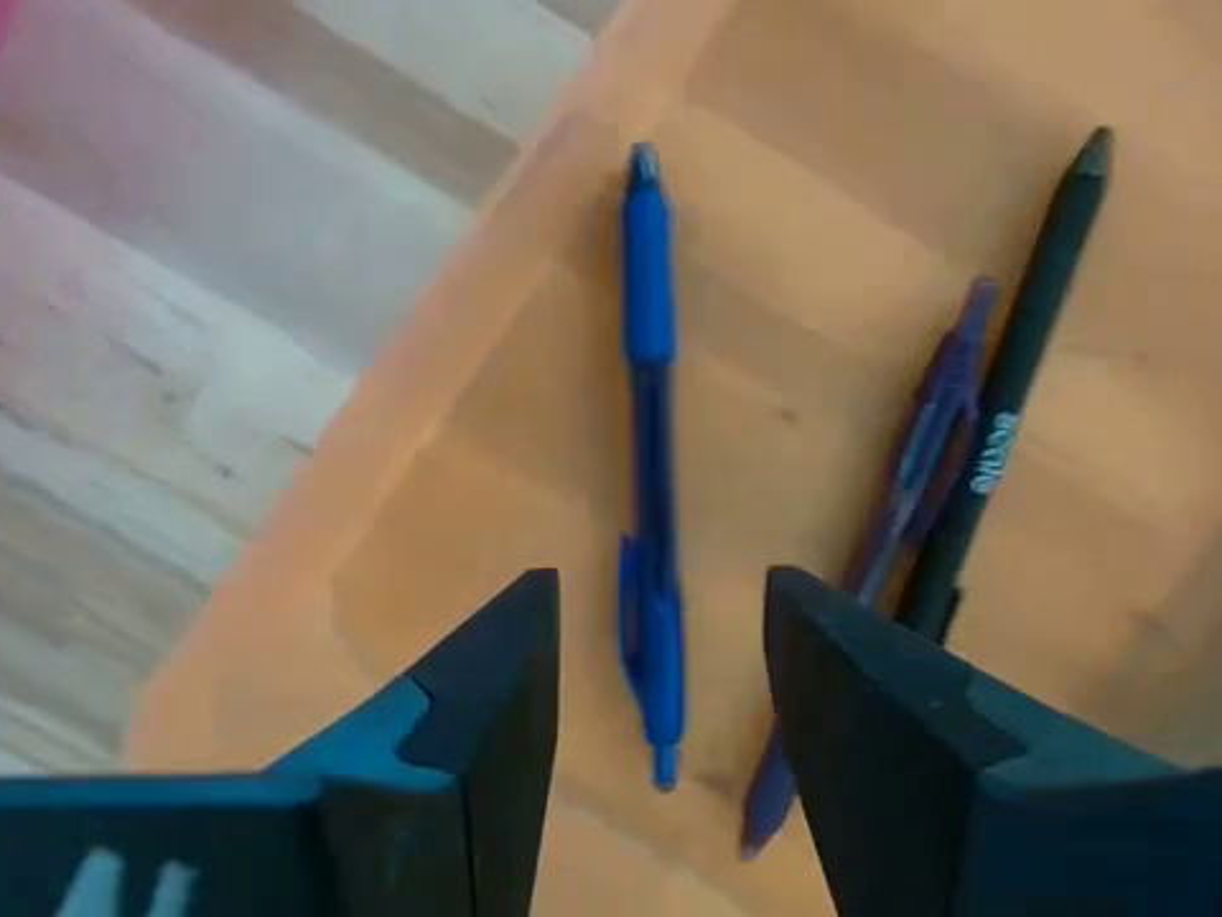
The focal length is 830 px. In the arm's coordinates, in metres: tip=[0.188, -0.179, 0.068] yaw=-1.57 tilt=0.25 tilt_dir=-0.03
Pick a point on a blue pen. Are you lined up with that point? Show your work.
Blue pen: at (647, 561)
Spot straight below the gripper: (640, 506)
Gap right in the picture: about 0.002 m
Gap up in the picture: about -0.012 m
Picture right, in the arm's axes = (cos(yaw), sin(yaw)) = (cos(-1.57), sin(-1.57)) = (0.001, -1.000)
Picture up, in the arm's axes = (-sin(yaw), cos(yaw)) = (1.000, 0.001)
Move = gap right * picture right + gap up * picture up = 0.002 * (0.001, -1.000) + (-0.012) * (1.000, 0.001) = (-0.012, -0.002) m
Target = tip + move = (0.188, -0.179) + (-0.012, -0.002) = (0.176, -0.181) m
Distance to move = sqrt((-0.012)^2 + (-0.002)^2) = 0.012 m
Lined up (within 0.02 m)? 0.012 < 0.02, so yes
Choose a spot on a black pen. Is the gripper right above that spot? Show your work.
Black pen: at (930, 594)
Spot straight below the gripper: (640, 506)
Gap right in the picture: about 0.067 m
Gap up in the picture: about -0.020 m
Picture right, in the arm's axes = (cos(yaw), sin(yaw)) = (cos(-1.57), sin(-1.57)) = (0.001, -1.000)
Picture up, in the arm's axes = (-sin(yaw), cos(yaw)) = (1.000, 0.001)
Move = gap right * picture right + gap up * picture up = 0.067 * (0.001, -1.000) + (-0.020) * (1.000, 0.001) = (-0.020, -0.067) m
Target = tip + move = (0.188, -0.179) + (-0.020, -0.067) = (0.168, -0.246) m
Distance to move = sqrt((-0.020)^2 + (-0.067)^2) = 0.070 m
Lined up (within 0.02 m)? 0.070 >= 0.02, so no
